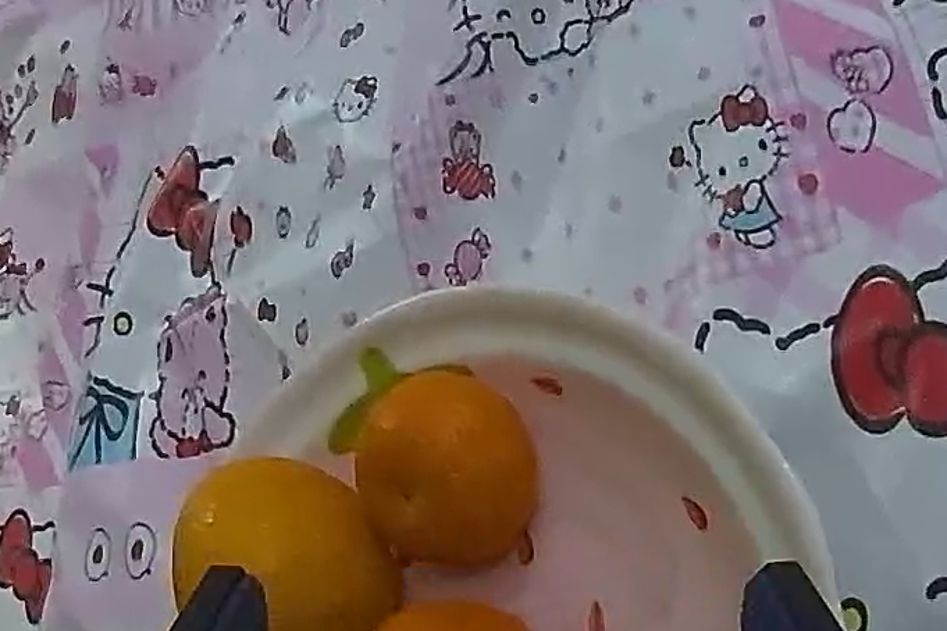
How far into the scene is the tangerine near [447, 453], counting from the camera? It's about 7.3 inches away.
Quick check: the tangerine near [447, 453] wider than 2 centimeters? Yes.
